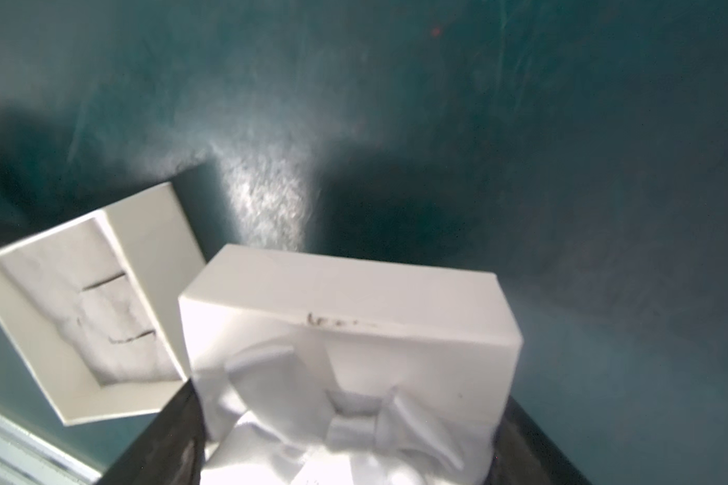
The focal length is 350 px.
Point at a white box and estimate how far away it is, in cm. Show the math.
Pixel: (105, 271)
Opposite edges: (68, 222), (144, 413)
Span in pixels = √((144 - 68)² + (413 - 222)²) = 206 px
Real span ≈ 8.0 cm
Depth = focal length · real span / span in pixels = 350 · 8.0 / 206 = 13.6 cm
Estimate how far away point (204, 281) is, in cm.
7.7
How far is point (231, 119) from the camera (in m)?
0.125
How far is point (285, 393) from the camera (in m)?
0.071
